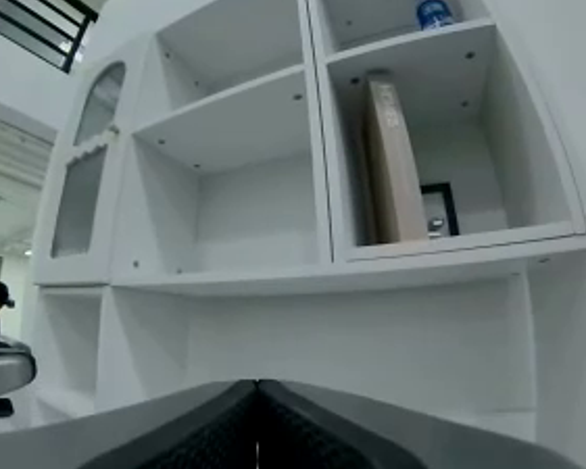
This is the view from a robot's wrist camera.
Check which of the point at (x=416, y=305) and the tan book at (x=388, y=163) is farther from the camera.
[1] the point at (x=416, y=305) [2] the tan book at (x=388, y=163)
1
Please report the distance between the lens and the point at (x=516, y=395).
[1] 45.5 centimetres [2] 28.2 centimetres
1
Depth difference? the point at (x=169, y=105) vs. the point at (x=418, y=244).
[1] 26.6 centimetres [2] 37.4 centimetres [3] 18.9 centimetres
2
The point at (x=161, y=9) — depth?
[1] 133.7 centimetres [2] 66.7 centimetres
1
